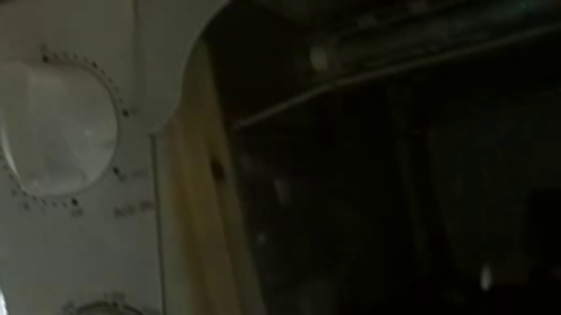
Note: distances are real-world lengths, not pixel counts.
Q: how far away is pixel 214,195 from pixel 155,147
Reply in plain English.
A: Pixel 155,147 and pixel 214,195 are 2.2 cm apart.
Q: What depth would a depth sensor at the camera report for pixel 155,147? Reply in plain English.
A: The camera's distance to pixel 155,147 comes out to 23.8 cm.
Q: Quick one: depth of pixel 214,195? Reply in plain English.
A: From where the picture was taken, pixel 214,195 is about 24.0 cm away.
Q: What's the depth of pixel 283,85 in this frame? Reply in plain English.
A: Pixel 283,85 has a depth from the camera of 28.8 cm.
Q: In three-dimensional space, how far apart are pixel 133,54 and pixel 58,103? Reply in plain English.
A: The distance separating pixel 133,54 and pixel 58,103 is roughly 2.5 cm.
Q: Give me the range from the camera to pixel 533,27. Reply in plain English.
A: Measured from the camera, pixel 533,27 is 28.3 cm away.
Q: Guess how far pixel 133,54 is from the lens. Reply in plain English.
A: Looking through the camera, pixel 133,54 is about 24.2 cm away.
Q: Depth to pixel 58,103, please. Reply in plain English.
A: The z-distance from the camera to pixel 58,103 is 24.1 cm.
